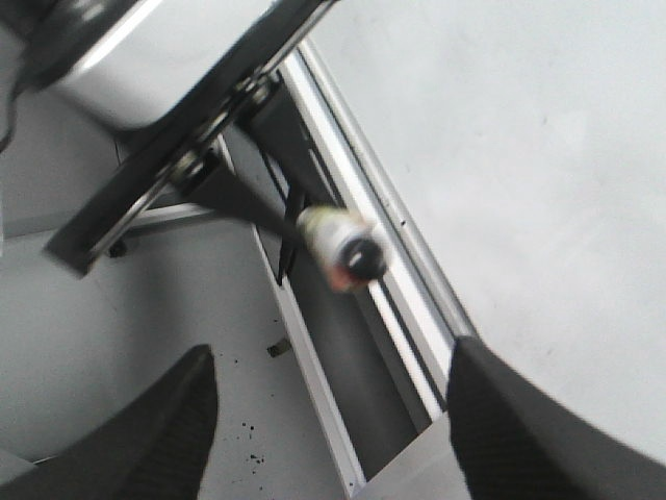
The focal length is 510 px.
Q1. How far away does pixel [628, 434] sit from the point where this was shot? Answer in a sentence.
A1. The estimated depth of pixel [628, 434] from the camera is 219 mm.

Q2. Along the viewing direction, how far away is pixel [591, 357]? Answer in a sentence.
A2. Pixel [591, 357] is at a depth of 230 mm.

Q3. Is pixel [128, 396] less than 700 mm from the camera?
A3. No.

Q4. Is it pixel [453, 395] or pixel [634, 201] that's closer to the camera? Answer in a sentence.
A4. Of pixel [453, 395] and pixel [634, 201], nearest the camera position is pixel [453, 395].

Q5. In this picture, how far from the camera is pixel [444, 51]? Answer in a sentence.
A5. In this image, the depth of pixel [444, 51] is roughly 285 mm.

